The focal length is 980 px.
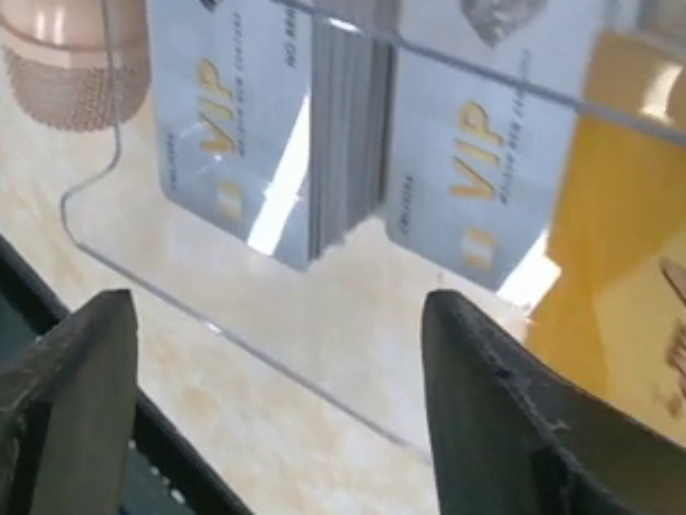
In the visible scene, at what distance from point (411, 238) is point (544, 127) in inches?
2.21

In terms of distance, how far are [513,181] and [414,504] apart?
143 mm

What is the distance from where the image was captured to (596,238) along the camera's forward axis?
0.596 ft

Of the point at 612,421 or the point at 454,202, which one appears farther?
the point at 454,202

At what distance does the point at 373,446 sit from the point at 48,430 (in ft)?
0.794

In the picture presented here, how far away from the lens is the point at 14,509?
0.271 ft

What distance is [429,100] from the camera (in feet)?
0.752

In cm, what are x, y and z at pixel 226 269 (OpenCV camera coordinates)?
(-4.0, 0.4, 33.5)

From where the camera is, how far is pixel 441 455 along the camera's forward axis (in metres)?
0.133

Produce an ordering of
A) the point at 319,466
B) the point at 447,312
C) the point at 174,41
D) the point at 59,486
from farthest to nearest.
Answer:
the point at 319,466 → the point at 174,41 → the point at 447,312 → the point at 59,486

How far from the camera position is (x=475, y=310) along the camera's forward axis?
0.134 meters

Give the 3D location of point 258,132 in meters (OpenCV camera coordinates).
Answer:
(-0.021, -0.030, 0.234)

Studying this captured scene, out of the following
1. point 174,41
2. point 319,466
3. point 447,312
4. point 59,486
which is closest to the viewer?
point 59,486

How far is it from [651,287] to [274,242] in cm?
10.3

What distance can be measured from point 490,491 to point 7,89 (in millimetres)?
325

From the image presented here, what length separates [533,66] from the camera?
0.678 feet

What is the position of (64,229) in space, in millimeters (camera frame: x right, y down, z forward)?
(-111, -12, 386)

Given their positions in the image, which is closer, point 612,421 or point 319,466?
point 612,421

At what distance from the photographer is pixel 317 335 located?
31.9 centimetres

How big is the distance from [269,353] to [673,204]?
7.75 inches

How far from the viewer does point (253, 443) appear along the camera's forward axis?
37.8cm

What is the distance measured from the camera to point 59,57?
260mm

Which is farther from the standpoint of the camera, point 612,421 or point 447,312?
point 447,312
